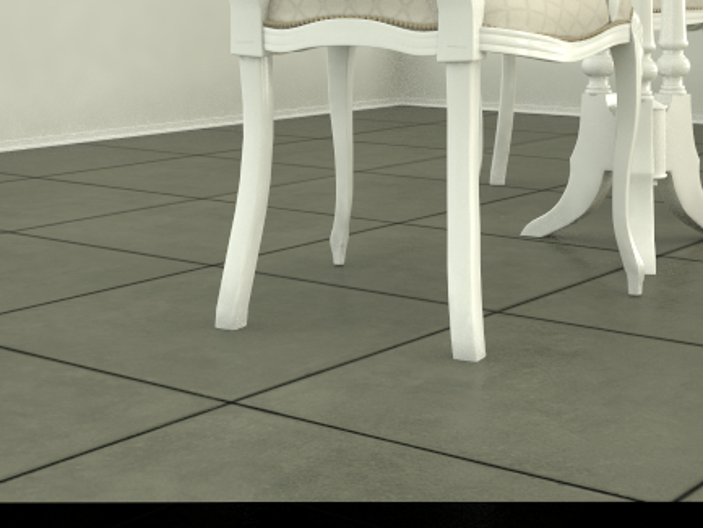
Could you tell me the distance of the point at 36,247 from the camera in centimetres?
286

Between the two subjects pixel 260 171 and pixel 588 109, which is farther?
pixel 588 109

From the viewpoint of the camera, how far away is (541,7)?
80.3 inches

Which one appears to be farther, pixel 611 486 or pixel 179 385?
pixel 179 385

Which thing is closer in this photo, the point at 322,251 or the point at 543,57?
the point at 543,57

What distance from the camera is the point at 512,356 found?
2.04 meters

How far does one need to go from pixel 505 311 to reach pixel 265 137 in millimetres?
482

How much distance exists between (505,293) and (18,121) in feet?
8.14

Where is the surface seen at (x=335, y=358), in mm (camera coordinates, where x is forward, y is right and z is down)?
(2039, -23, 129)

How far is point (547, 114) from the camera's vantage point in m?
5.62

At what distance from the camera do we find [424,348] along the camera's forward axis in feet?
6.86

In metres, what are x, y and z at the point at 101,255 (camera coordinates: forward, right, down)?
(2.77, -0.48, -0.02)

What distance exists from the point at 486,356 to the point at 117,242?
3.60 ft

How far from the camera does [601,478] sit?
156 cm

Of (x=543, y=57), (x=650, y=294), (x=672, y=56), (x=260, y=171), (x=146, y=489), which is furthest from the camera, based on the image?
(x=672, y=56)

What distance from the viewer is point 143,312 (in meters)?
2.31

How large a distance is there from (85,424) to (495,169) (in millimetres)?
2112

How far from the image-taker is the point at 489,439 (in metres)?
1.69

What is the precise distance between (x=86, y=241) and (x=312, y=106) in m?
2.79

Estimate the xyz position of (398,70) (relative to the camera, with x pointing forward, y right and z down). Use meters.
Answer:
(6.06, 0.20, -0.82)

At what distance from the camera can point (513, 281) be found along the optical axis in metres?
2.53

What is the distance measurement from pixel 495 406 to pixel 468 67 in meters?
0.47

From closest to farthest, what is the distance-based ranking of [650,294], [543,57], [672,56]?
[543,57] < [650,294] < [672,56]
